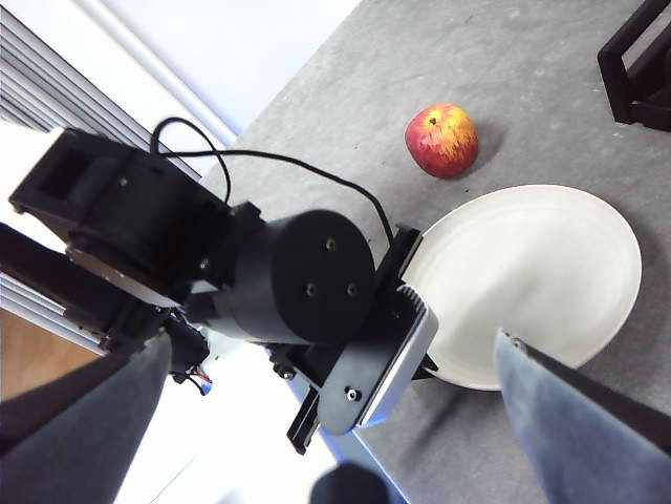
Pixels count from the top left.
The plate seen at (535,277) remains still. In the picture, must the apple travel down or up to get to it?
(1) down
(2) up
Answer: 1
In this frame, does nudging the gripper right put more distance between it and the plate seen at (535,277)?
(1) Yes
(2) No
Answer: 2
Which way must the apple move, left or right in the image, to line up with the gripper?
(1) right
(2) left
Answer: 2
